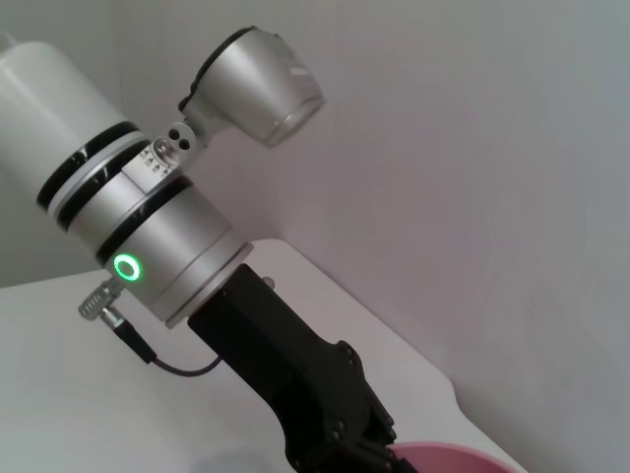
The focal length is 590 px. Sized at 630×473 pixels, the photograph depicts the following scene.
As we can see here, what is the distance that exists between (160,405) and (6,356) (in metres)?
0.18

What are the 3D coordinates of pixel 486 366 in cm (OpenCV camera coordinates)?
(16.1, 12.5, 58.5)

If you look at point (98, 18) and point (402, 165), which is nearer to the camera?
point (402, 165)

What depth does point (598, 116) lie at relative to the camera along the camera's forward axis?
0.43 m

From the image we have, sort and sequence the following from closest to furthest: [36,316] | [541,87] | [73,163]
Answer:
1. [73,163]
2. [541,87]
3. [36,316]

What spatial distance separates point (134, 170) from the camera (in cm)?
30.7

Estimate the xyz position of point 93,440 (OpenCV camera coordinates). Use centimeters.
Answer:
(-18.9, 16.8, 49.8)

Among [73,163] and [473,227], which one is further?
[473,227]

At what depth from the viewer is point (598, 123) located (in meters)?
0.44

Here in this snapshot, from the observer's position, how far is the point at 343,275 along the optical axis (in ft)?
2.53

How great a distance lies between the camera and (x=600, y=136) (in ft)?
1.43

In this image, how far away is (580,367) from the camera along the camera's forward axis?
0.49 metres

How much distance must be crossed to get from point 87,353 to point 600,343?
0.48 meters

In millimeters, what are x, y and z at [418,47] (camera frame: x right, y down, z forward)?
(92, -179, 566)

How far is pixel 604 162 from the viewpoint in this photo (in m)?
0.44

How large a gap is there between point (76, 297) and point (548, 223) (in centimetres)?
53.2

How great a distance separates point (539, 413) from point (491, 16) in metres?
0.35

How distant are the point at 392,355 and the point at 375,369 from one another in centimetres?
3.3

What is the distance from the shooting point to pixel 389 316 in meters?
0.70

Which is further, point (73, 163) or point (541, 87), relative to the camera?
point (541, 87)

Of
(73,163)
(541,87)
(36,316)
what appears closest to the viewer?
(73,163)

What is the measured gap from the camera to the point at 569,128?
0.46 metres

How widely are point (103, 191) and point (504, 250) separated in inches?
14.17
